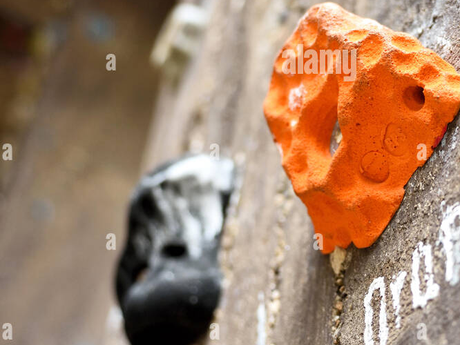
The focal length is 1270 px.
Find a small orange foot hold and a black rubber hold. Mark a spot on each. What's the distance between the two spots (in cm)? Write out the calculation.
Small orange foot hold: pixel (356, 119), depth ≈ 58.1 cm
Black rubber hold: pixel (173, 257), depth ≈ 84.2 cm
Difference across the image ≈ 14.9 cm
Depth difference = 84.2 − 58.1 = 26.1 cm
Distance = √(difference across the image² + depth difference²) = √(14.9² + 26.1²) = 30.1 cm
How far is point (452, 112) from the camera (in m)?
0.567
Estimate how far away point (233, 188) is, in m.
0.875
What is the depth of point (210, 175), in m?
0.871
